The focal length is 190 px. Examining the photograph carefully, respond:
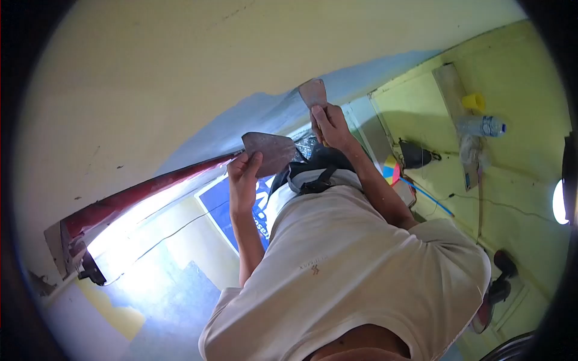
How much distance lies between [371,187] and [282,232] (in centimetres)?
22.2

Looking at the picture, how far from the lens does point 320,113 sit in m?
0.349

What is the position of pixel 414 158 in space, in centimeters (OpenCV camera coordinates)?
(104.3, -18.4, 137.3)

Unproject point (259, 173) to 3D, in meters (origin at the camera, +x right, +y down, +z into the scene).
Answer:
(-0.076, -0.012, 0.389)

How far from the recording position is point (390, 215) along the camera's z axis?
0.389 metres

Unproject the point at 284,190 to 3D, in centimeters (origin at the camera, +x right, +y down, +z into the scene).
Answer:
(-3.0, 3.3, 52.5)

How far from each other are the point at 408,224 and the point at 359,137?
5.673 feet

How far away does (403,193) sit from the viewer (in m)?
1.834

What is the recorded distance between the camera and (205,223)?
2027mm

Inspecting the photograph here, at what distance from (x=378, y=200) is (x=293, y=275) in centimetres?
27.6

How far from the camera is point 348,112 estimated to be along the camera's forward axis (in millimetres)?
1911

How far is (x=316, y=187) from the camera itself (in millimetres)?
438

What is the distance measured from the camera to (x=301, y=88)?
1.010 feet

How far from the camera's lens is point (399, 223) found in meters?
0.387

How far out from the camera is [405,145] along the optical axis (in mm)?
1518
